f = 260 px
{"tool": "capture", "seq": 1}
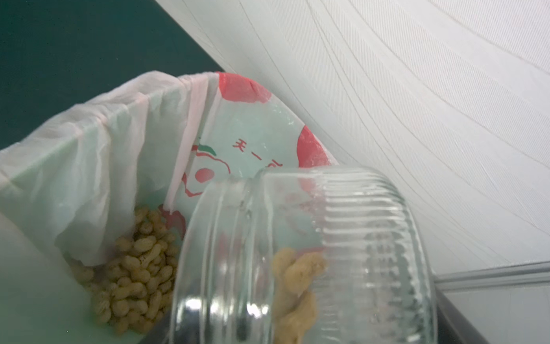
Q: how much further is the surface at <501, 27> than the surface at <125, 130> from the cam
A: About 14.1 cm
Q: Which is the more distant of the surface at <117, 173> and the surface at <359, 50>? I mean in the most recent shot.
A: The surface at <359, 50>
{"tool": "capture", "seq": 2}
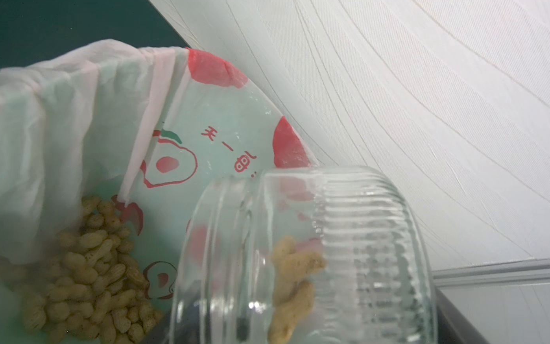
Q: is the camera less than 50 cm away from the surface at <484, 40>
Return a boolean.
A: True
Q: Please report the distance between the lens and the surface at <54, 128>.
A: About 14.2 cm
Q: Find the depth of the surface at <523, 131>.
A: About 37.3 cm
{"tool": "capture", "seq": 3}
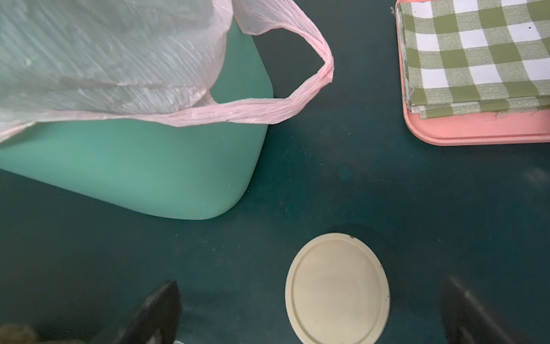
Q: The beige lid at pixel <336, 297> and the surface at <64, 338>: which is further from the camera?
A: The surface at <64, 338>
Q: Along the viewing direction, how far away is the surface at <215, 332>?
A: About 24.9 cm
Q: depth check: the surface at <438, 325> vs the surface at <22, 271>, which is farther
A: The surface at <22, 271>
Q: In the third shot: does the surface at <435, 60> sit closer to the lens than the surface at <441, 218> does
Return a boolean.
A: False
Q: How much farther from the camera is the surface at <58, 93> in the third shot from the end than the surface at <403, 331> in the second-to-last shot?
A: 31.3 cm
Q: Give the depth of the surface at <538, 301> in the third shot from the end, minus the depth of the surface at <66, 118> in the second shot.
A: 41.0 cm
